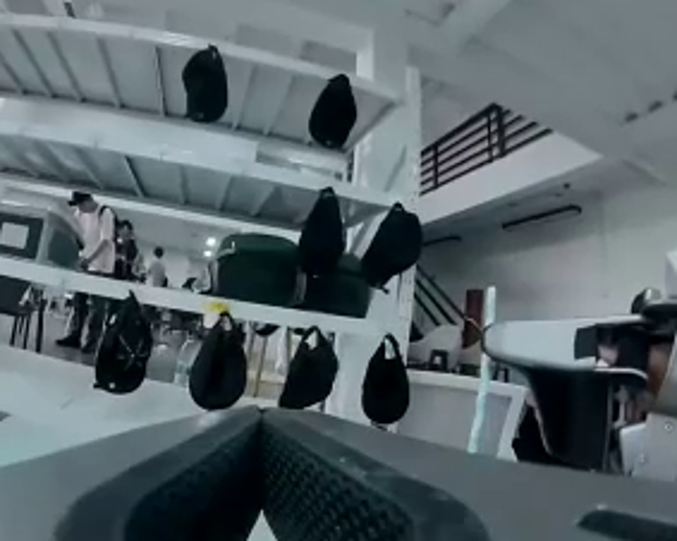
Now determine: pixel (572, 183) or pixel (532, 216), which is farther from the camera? pixel (532, 216)
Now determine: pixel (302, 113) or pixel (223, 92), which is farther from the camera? pixel (302, 113)
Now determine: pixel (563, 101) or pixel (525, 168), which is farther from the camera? pixel (525, 168)
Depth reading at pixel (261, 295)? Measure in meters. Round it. 1.1 m
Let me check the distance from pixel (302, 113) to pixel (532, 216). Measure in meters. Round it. 4.3 m
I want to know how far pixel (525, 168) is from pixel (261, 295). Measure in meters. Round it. 3.9 m
